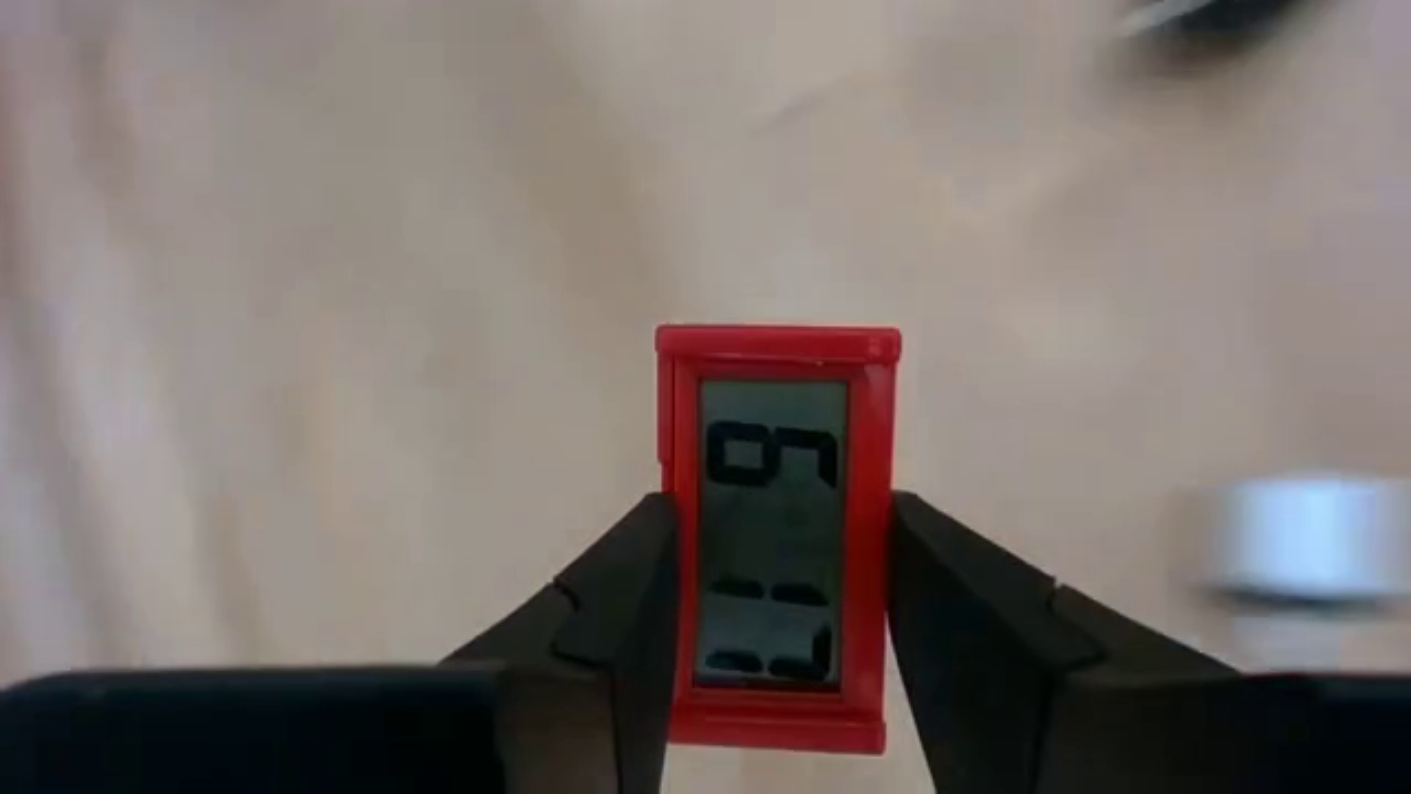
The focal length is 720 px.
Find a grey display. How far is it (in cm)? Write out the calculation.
Position in the image: (772, 420)
Endpoints: (768, 687), (774, 382)
Span in pixels = √((774 - 768)² + (687 - 382)²) = 305 px
True span ≈ 4.4 cm
Depth = focal length · true span / span in pixels = 720 · 4.4 / 305 = 10.4 cm
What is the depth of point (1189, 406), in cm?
20.7
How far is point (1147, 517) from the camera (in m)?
0.205
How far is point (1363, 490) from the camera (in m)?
0.173
